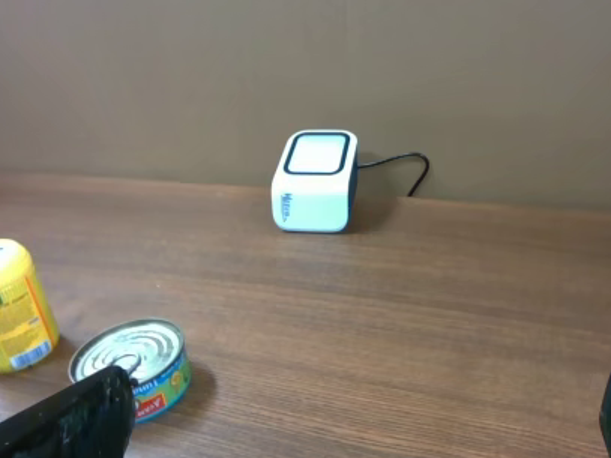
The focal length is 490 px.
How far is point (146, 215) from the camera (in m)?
0.626
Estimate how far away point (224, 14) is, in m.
0.619
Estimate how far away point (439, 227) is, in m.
0.562
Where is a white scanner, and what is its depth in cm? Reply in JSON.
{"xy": [314, 180], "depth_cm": 54.8}
